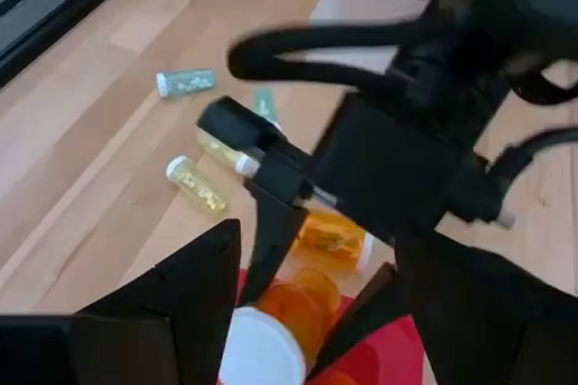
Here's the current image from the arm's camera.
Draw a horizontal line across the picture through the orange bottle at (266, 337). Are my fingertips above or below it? above
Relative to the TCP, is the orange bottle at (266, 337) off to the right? no
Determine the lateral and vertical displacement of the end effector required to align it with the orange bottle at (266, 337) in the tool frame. left by 0.02m / down by 0.07m
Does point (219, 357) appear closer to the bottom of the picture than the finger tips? yes
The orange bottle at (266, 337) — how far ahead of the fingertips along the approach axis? 0.04m
